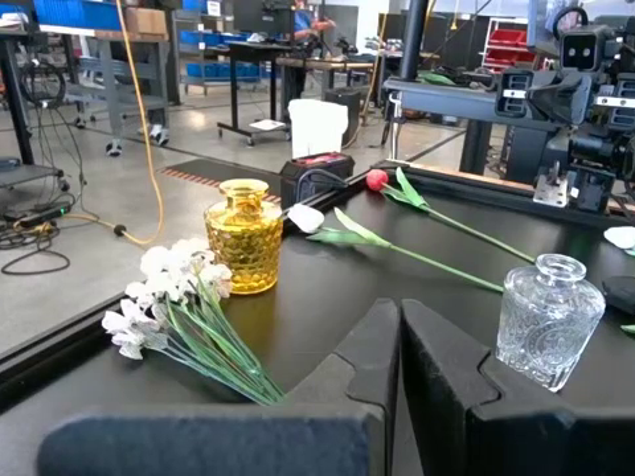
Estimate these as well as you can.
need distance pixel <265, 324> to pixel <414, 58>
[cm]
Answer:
I get 97 centimetres.
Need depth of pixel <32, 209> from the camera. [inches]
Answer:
Looks like 110 inches.
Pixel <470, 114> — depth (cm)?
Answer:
Its depth is about 102 centimetres.
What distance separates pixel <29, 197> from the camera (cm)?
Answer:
Approximately 298 centimetres.
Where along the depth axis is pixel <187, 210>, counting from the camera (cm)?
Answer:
290 centimetres, roughly.
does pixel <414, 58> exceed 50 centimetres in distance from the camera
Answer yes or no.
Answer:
yes
